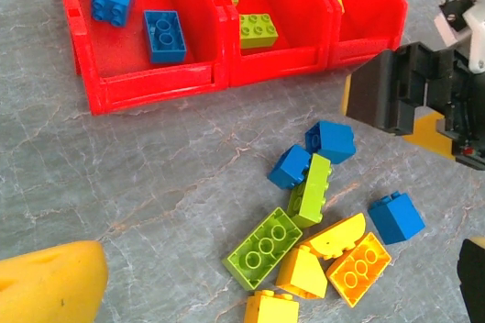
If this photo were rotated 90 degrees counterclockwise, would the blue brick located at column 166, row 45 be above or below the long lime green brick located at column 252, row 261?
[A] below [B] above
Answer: [A]
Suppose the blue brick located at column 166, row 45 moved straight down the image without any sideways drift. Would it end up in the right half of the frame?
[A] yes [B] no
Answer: [B]
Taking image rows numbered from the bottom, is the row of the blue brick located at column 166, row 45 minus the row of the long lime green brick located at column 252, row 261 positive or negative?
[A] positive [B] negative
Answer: [A]
